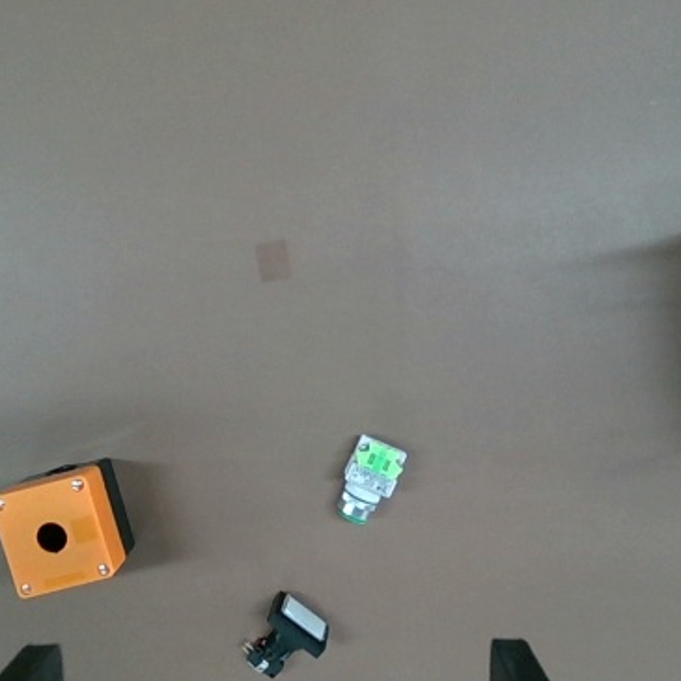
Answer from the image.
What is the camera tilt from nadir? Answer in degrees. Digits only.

4

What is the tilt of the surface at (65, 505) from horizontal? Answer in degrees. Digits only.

1

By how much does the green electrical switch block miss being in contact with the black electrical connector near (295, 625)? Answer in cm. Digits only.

7.8

